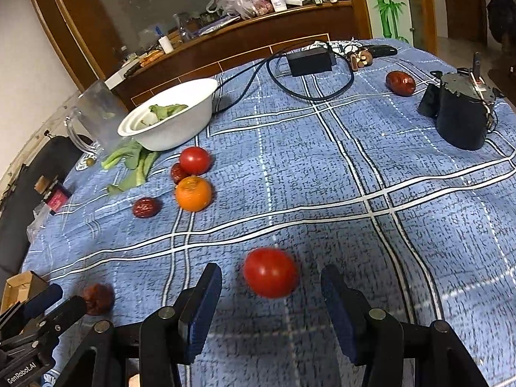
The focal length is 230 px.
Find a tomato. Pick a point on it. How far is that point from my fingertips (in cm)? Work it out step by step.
Where the fingertips would meet: pixel (271, 272), depth ≈ 12.9 cm
Tomato: pixel (271, 272), depth ≈ 11.7 cm
Forward = object depth − fingertip depth = 11.7 − 12.9 = -1.2 cm
Right of the fingertips ≈ 0.0 cm
Down from the fingertips ≈ -0.3 cm
Straight-line distance = √(forward² + right² + down²) = √((-1.2)² + 0.0² + (-0.3)²) = 1.2 cm
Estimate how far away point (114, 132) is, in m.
0.32
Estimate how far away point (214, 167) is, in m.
0.23
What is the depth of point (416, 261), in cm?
11.2
